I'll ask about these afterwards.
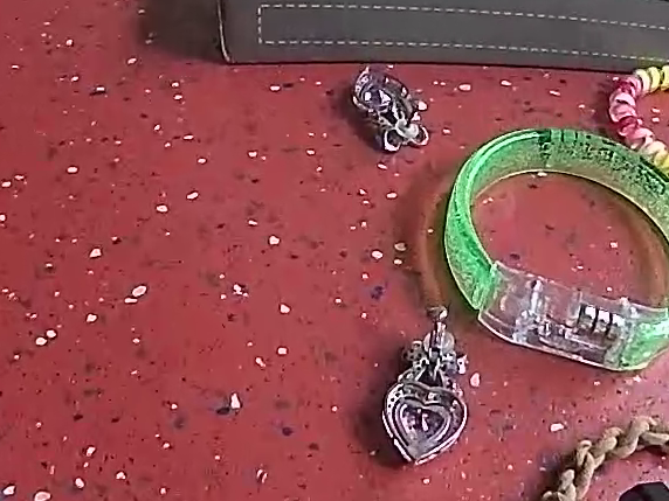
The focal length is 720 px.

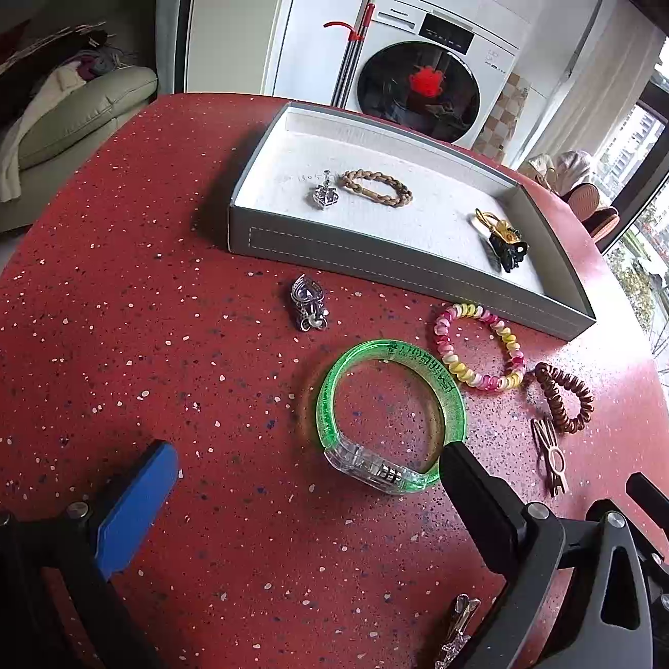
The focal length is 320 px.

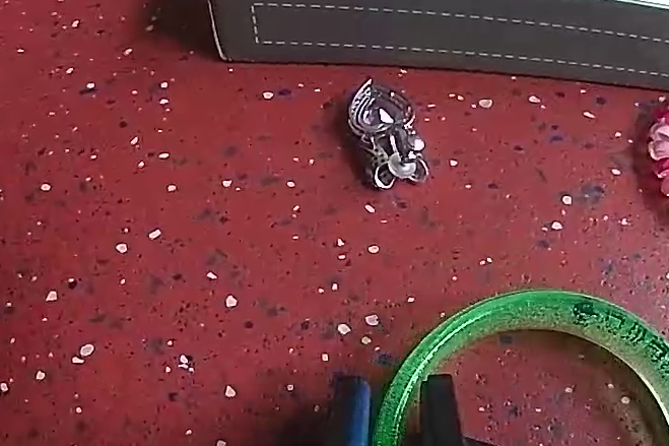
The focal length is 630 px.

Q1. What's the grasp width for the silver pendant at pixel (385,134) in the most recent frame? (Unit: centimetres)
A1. 1.7 cm.

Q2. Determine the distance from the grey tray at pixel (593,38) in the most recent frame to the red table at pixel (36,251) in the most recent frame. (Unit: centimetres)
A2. 16.6 cm.

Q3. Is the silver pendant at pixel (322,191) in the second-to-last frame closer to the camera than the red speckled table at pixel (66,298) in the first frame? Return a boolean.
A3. False

